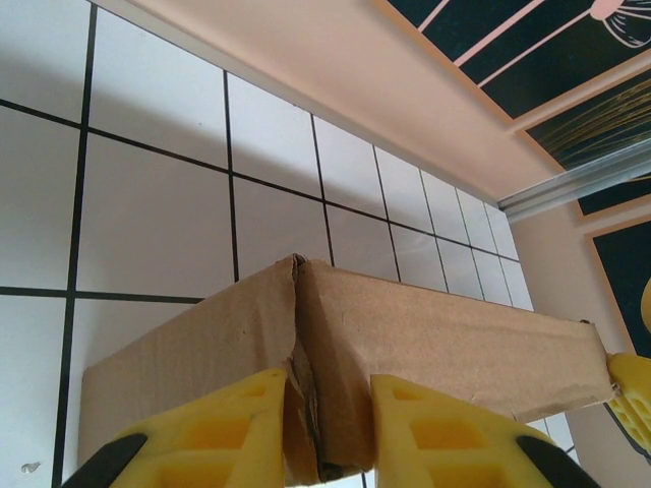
Which one's further back, pixel (536, 410) or pixel (404, 155)?
(A) pixel (404, 155) (B) pixel (536, 410)
A
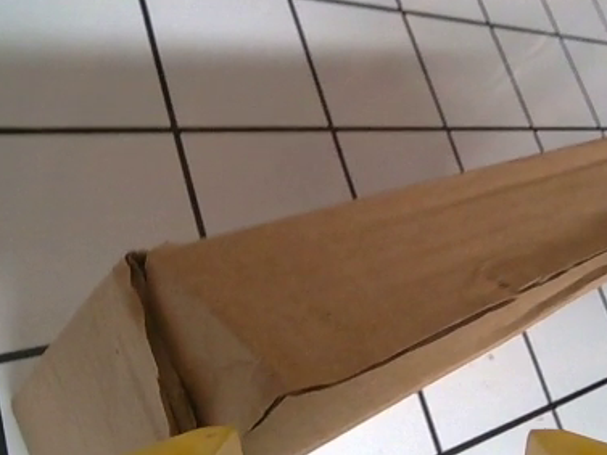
Which one's further back, pixel (210, 389) or pixel (226, 8)?
(A) pixel (226, 8) (B) pixel (210, 389)
A
